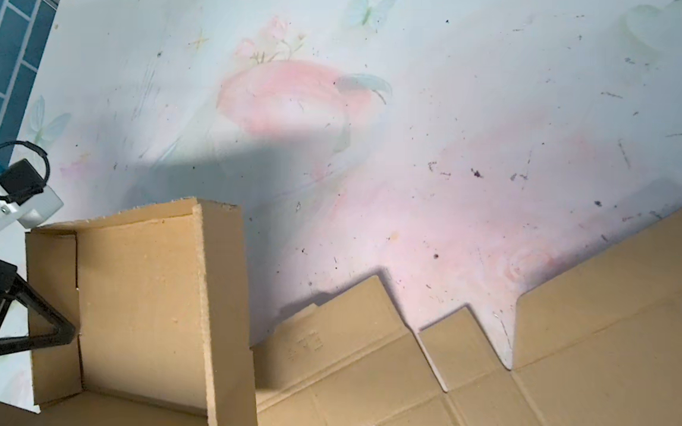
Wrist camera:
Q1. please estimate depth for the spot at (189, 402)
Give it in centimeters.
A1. The range from the camera to the spot at (189, 402) is 29.3 centimeters.

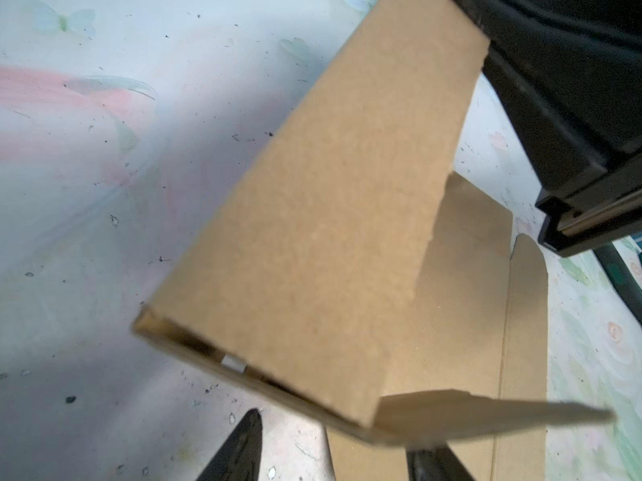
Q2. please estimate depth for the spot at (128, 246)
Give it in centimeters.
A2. The range from the camera to the spot at (128, 246) is 17.5 centimeters.

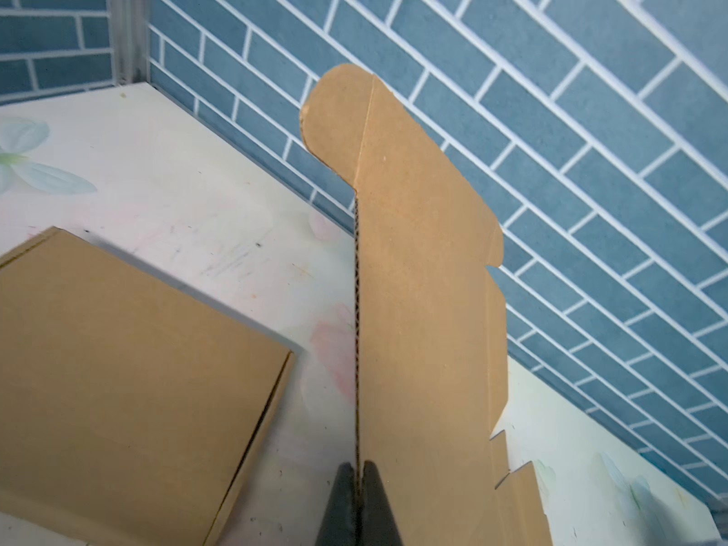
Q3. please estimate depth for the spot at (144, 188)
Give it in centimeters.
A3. The range from the camera to the spot at (144, 188) is 34.2 centimeters.

